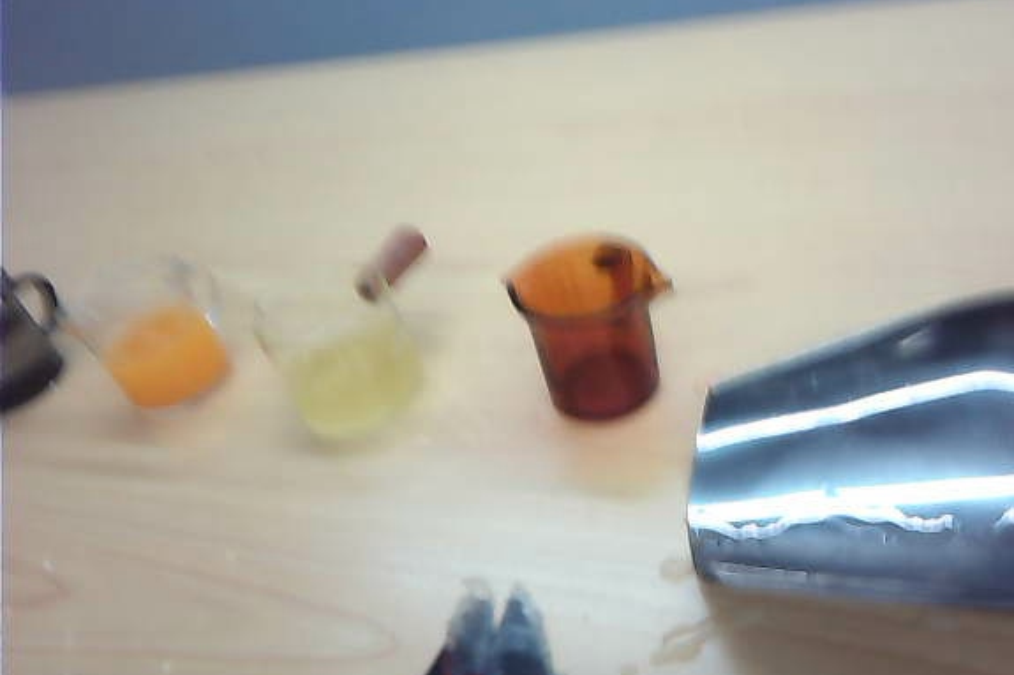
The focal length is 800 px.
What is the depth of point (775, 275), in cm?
39.5
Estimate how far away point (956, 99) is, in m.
0.499
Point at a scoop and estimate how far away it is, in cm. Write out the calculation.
Position in the image: (909, 448)
Edge pixels: (907, 319), (907, 600)
Size in the image = 600 - 319 = 281 px
Actual size ~ 10.1 cm
Depth = focal length * actual size / size in the image = 800 * 10.1 / 281 = 28.8 cm
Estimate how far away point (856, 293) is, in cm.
37.4
